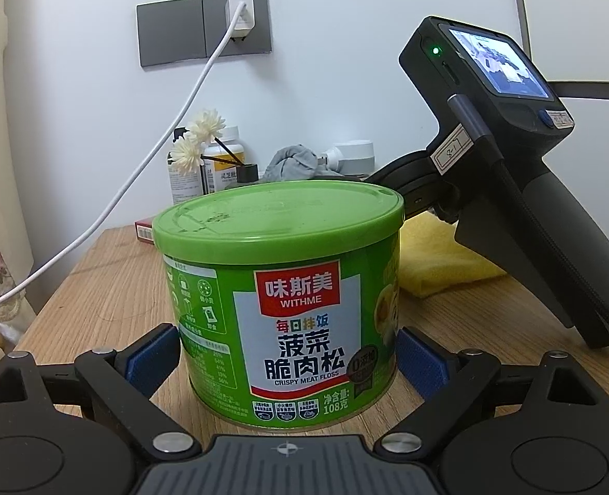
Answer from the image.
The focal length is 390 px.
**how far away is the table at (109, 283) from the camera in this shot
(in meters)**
0.293m

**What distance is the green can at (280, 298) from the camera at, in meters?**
0.107m

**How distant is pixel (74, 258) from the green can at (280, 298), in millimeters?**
465mm

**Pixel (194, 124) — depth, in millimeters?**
348mm

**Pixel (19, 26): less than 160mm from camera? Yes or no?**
no

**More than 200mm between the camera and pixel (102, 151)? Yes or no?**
yes

